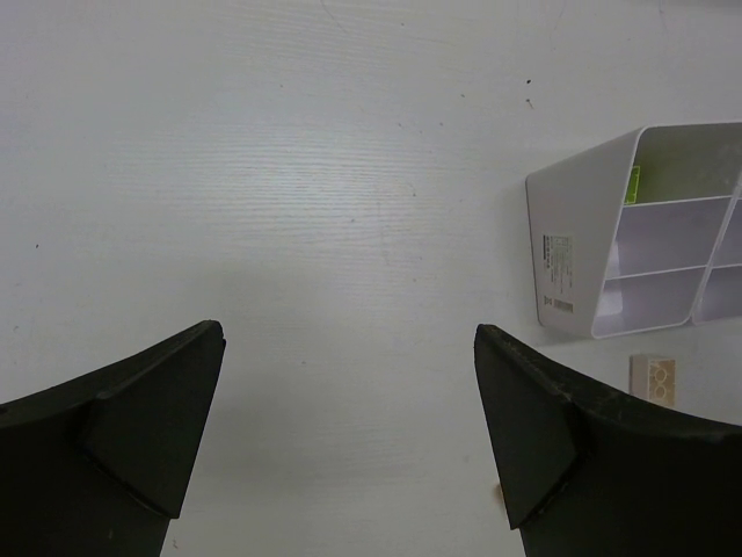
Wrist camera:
Sliding the containers at column 632, row 248 over to the tan brick at column 652, row 378 would move it in the image in this vertical direction: down.
In order to be centred horizontally, the tan brick at column 652, row 378 would have to be shifted to the left.
